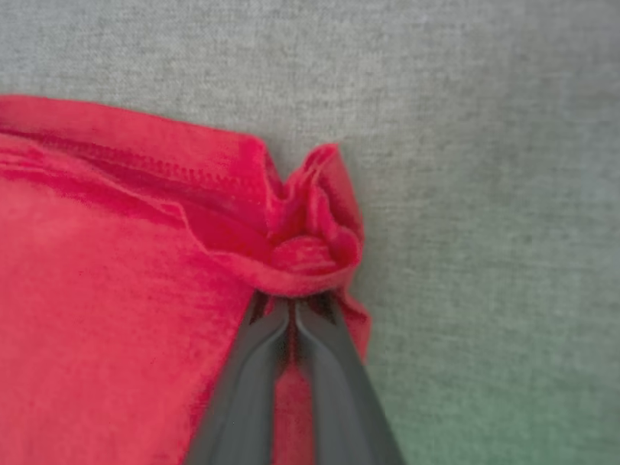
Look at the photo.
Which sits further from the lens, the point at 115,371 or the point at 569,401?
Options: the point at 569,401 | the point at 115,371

the point at 115,371

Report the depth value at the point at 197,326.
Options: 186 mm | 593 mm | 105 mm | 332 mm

105 mm

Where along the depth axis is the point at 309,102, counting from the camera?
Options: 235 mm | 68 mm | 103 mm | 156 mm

103 mm

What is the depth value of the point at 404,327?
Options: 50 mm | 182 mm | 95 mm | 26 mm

95 mm

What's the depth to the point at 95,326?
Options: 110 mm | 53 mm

110 mm

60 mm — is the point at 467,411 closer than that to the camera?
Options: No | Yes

No

